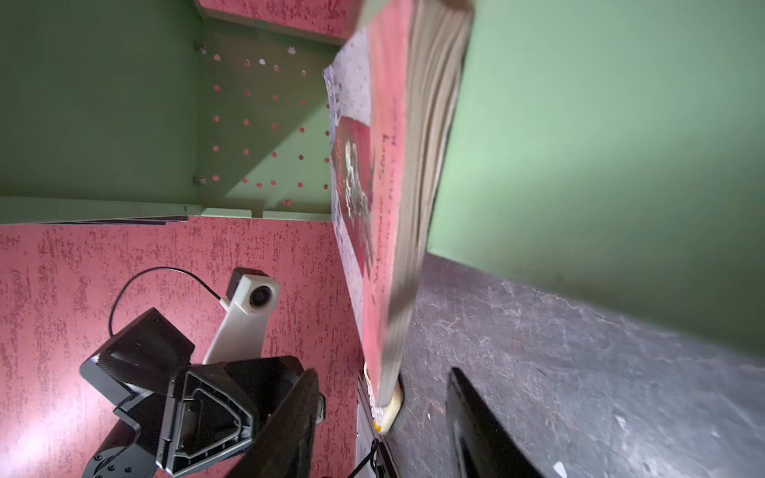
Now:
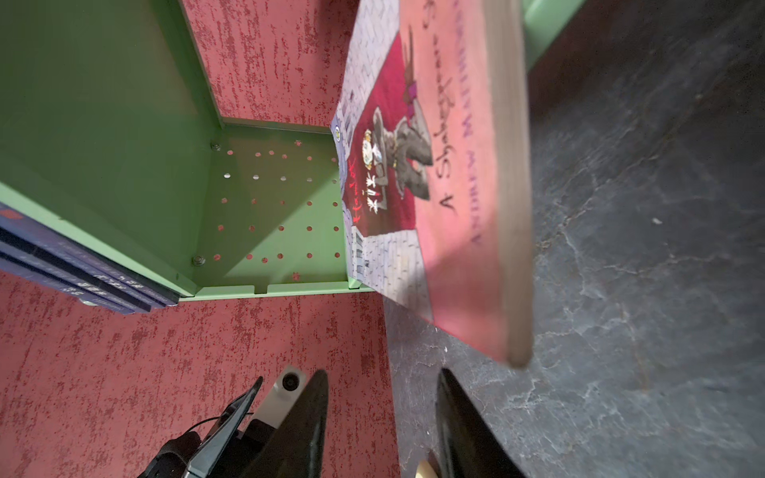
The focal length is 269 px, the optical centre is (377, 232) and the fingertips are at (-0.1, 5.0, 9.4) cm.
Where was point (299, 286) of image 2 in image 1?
[290, 214]
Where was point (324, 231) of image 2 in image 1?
[315, 161]
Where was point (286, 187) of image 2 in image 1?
[278, 108]
